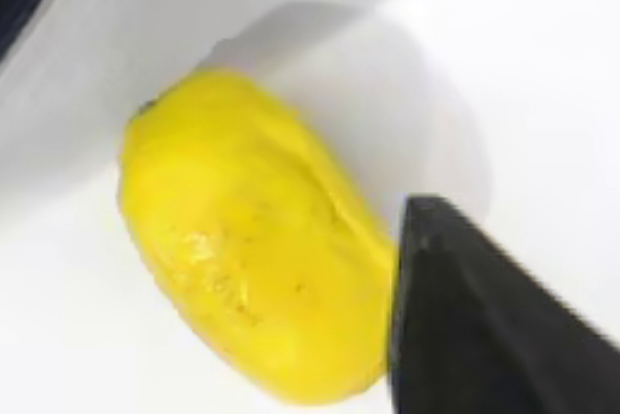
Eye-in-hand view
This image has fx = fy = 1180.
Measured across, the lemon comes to 4.3 centimeters.
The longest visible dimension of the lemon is 7.0 centimeters.
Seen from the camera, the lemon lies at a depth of 22.8 centimeters.
